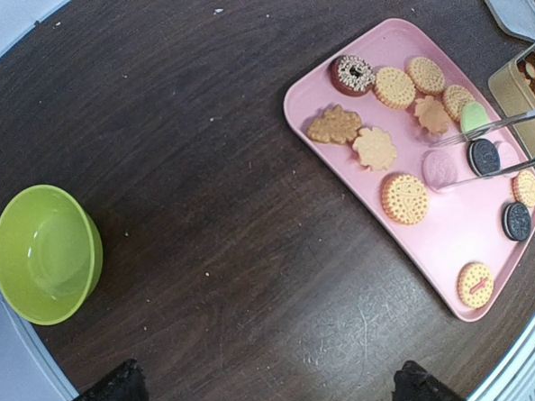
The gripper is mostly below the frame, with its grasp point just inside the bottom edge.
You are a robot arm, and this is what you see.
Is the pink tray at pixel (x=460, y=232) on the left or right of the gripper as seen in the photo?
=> right
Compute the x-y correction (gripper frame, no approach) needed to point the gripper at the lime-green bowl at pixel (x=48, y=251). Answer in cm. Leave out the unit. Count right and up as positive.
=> (-20.8, -3.2)
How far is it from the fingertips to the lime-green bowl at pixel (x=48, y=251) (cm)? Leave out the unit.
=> 25.1
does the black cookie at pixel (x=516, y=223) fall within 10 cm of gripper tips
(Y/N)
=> N
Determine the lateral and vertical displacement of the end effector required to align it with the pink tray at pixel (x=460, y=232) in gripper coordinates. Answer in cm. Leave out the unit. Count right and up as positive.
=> (19.9, -3.2)
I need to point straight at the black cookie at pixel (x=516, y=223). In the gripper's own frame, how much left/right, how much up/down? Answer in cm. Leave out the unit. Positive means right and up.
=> (28.4, -2.1)
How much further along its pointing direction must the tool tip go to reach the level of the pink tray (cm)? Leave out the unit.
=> 18.5
